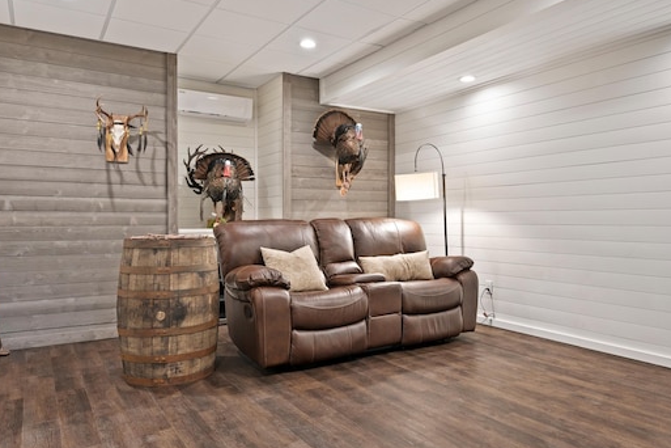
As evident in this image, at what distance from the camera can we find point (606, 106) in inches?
152

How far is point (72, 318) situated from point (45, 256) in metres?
0.60

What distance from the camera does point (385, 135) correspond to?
6.28 metres

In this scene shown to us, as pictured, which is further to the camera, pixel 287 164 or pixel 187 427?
pixel 287 164

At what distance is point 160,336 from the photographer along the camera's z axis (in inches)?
123

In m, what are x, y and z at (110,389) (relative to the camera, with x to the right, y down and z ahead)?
(-1.40, 1.03, 3.19)

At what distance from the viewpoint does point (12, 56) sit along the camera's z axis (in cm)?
428

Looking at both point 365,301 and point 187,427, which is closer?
point 187,427

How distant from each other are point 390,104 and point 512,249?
2261 mm

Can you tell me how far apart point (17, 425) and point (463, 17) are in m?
3.85

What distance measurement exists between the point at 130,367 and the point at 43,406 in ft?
1.58

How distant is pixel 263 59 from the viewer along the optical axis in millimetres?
5008

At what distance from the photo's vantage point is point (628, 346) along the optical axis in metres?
3.68

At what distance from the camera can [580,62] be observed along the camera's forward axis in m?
4.05

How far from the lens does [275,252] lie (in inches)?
157

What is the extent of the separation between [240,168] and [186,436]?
141 inches

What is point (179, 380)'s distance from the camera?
3208 millimetres

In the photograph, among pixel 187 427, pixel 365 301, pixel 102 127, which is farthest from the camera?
pixel 102 127

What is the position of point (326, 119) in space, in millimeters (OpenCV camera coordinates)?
(-99, -1195, 5664)

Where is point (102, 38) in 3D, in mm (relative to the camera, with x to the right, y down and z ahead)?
(-2069, -1652, 4504)

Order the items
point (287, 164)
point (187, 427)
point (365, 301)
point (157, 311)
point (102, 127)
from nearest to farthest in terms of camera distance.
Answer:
1. point (187, 427)
2. point (157, 311)
3. point (365, 301)
4. point (102, 127)
5. point (287, 164)

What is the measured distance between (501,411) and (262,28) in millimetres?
3443

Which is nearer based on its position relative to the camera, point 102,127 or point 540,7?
point 540,7
